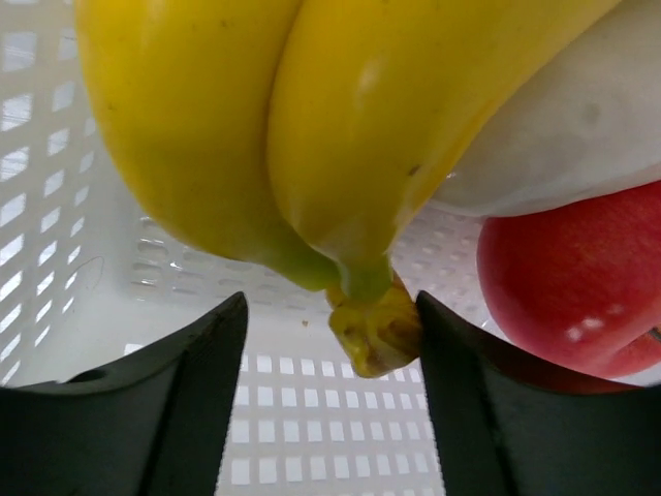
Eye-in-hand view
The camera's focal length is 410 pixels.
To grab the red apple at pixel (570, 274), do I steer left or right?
right
